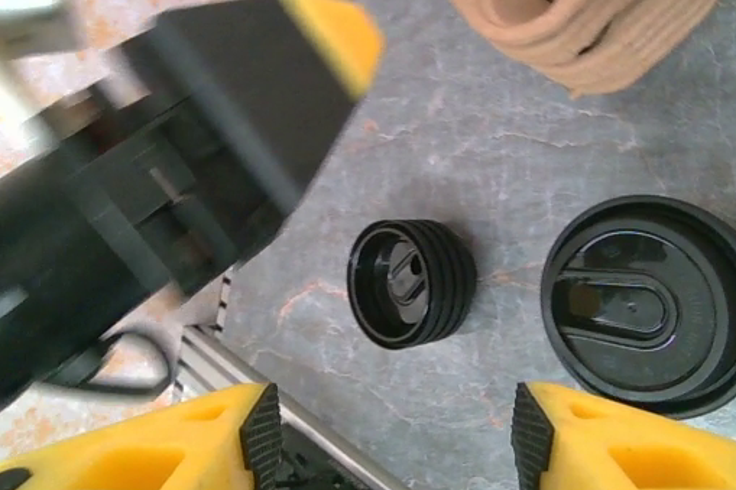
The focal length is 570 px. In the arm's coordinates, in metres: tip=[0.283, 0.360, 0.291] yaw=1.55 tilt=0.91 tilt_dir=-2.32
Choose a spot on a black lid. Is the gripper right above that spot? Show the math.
Black lid: at (654, 301)
Going straight down, the gripper lands at: (690, 321)
Error right in the picture: about -0.013 m
Error up in the picture: about 0.007 m
Picture right, in the arm's axes = (cos(yaw), sin(yaw)) = (cos(1.55), sin(1.55)) = (0.021, 1.000)
Picture up, in the arm's axes = (-sin(yaw), cos(yaw)) = (-1.000, 0.021)
Move = error right * picture right + error up * picture up = -0.013 * (0.021, 1.000) + 0.007 * (-1.000, 0.021) = (-0.007, -0.013) m
New position = tip + move = (0.283, 0.360) + (-0.007, -0.013) = (0.276, 0.347) m
Length of the move = sqrt((-0.007)^2 + (-0.013)^2) = 0.015 m
Lined up (within 0.02 m)? 0.015 < 0.02, so yes
